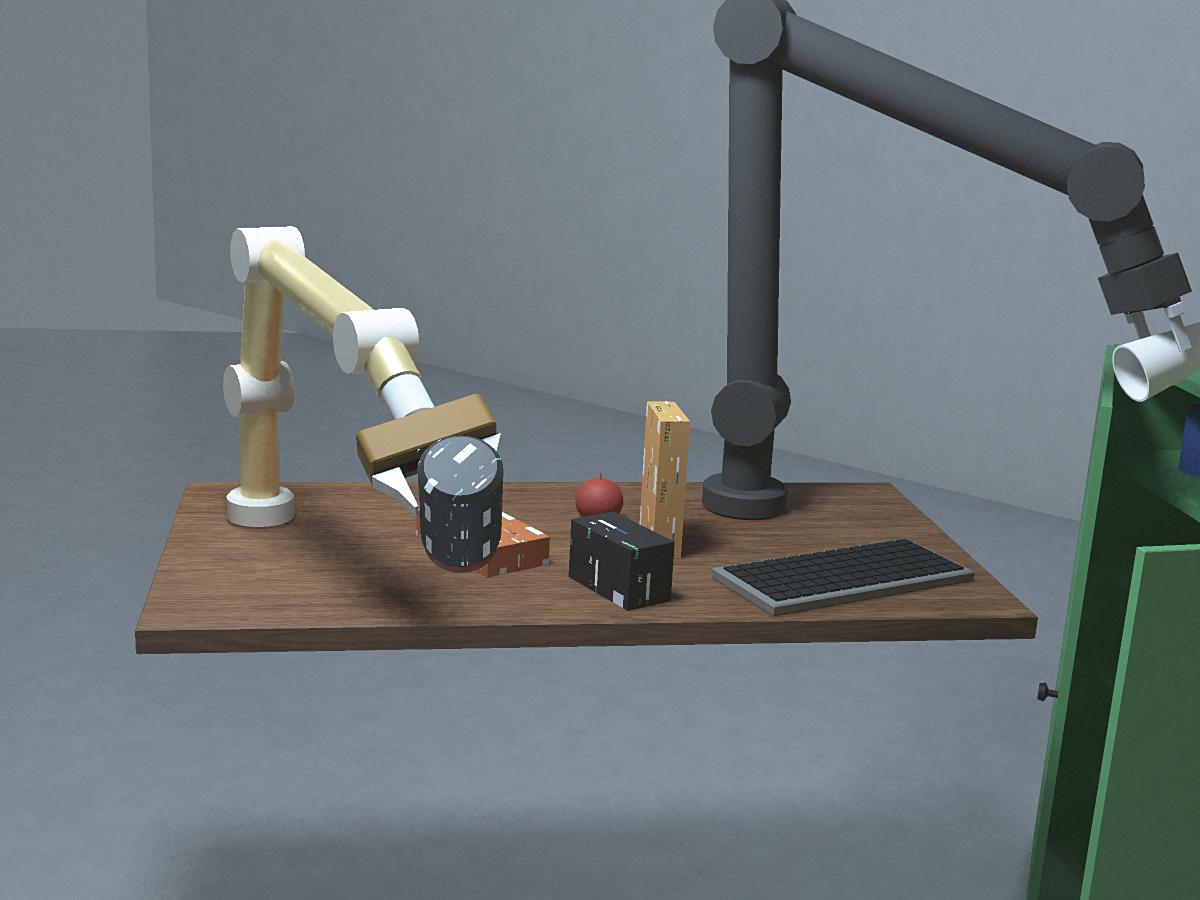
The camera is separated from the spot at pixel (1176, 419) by 2.5 m.
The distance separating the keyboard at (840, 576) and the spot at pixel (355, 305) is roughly 0.7 m.
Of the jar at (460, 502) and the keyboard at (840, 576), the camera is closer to the jar.
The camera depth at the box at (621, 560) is 1.7 m.
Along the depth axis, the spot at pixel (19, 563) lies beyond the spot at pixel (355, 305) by 2.0 m.
